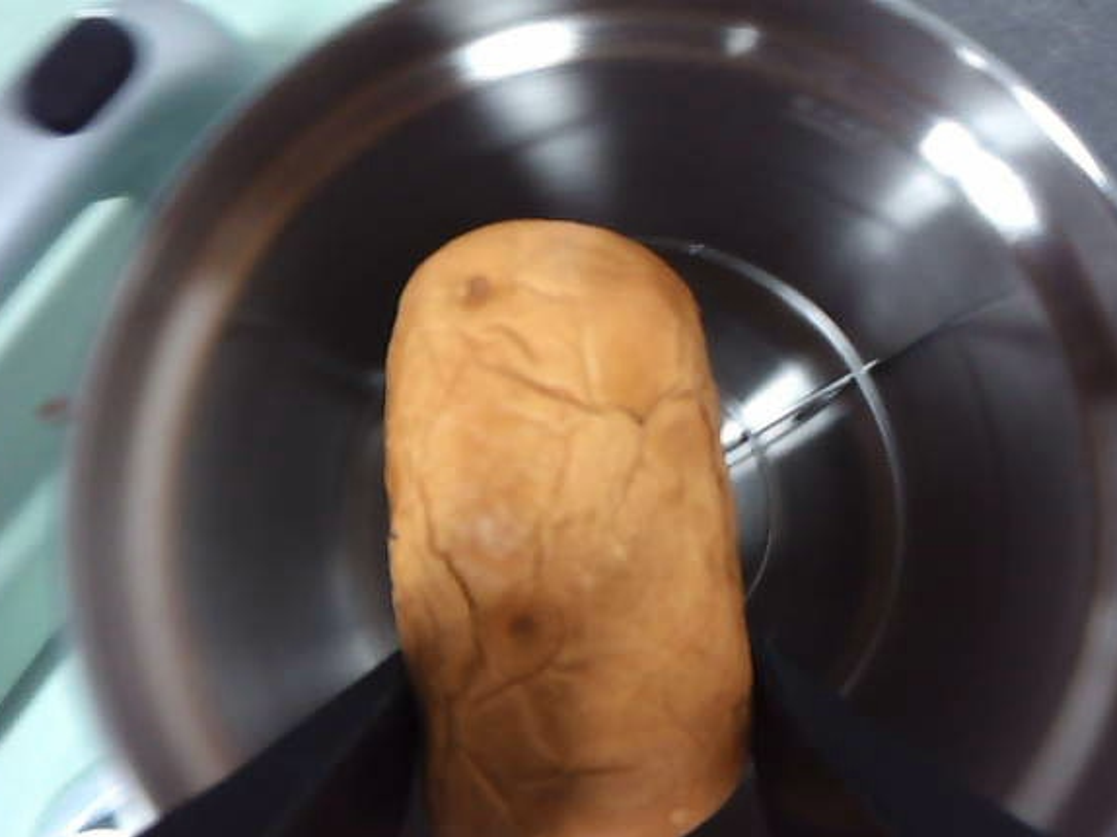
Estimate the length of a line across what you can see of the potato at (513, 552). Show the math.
Real size ≈ 4.2 cm
Opposite edges: (392, 565), (735, 529)
Size in pixels = √((735 − 392)² + (565 − 529)²) = 345 px
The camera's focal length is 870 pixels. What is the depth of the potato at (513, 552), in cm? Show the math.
Depth = focal length × real size / size in pixels = 870 × 4.2 / 345 = 10.6 cm
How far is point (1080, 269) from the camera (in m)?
0.126
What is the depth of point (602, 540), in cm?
9.9
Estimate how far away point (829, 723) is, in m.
0.096
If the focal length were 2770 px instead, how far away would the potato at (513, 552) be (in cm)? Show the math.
Depth = focal length × real size / size in pixels = 2770 × 4.2 / 345 = 33.7 cm
